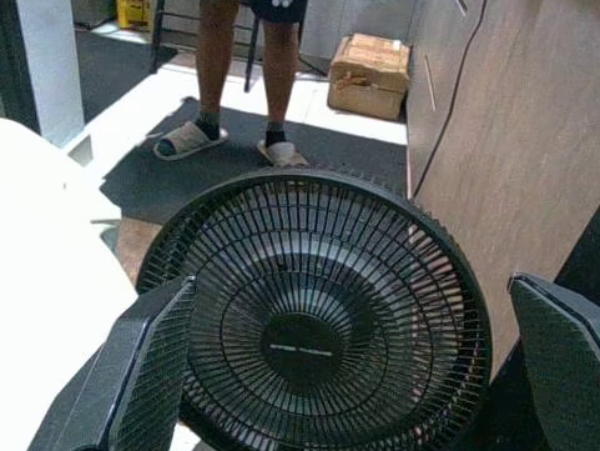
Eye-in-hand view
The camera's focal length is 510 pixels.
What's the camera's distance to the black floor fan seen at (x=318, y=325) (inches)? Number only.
18.8

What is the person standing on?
The person is standing on a dark mat on the floor.

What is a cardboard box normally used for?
A cardboard box is normally used for storing or shipping things.

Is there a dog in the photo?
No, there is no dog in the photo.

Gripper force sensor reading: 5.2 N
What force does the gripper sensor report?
The gripper sensor reports a force of 5.2 N.

